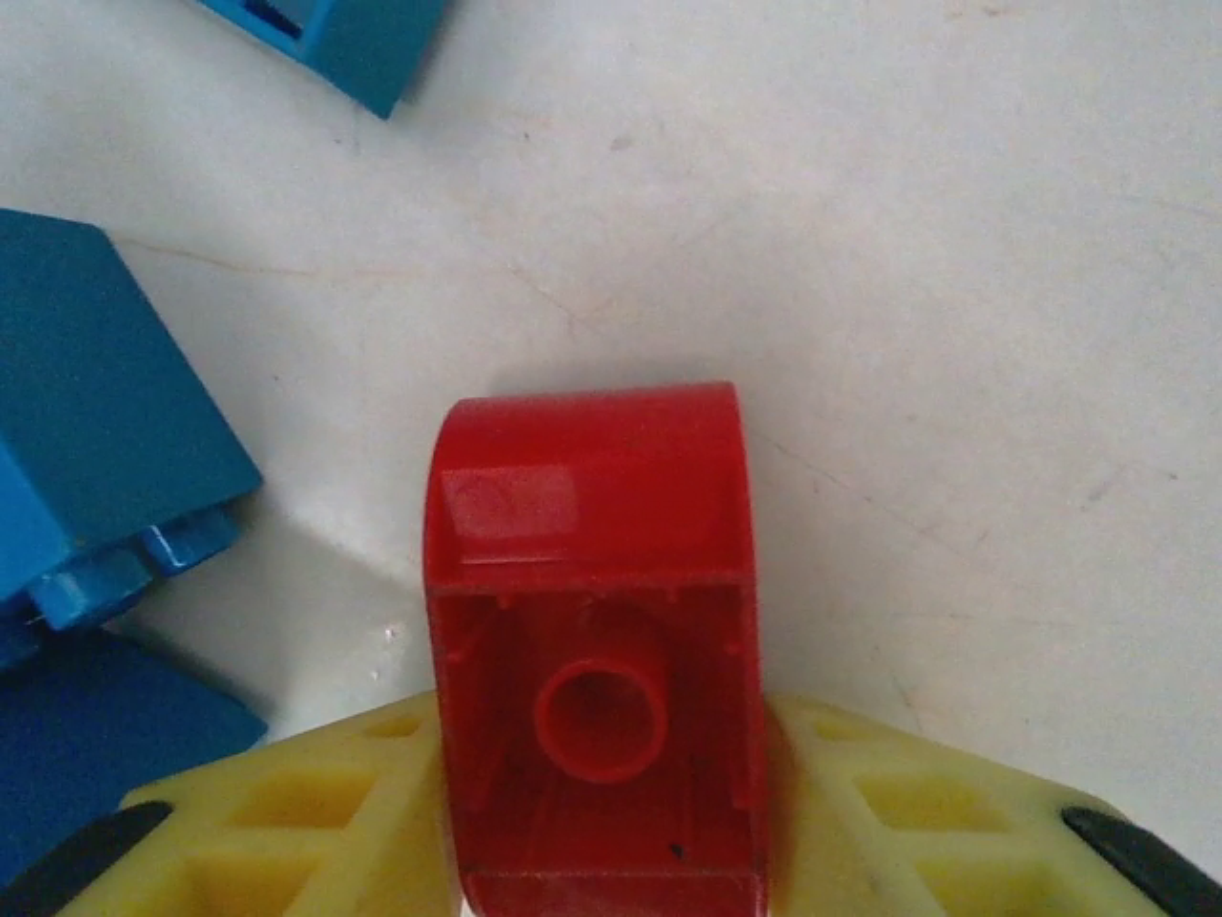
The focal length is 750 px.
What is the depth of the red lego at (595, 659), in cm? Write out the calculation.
True size ≈ 3.1 cm
Endpoints: (436, 669), (756, 649)
Apparent size = sqrt((756 - 436)^2 + (669 - 649)^2) = 321 px
Distance = focal length * true size / apparent size = 750 * 3.1 / 321 = 7.2 cm
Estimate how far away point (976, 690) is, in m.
0.092
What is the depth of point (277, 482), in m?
0.096
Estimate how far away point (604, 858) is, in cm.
7.6
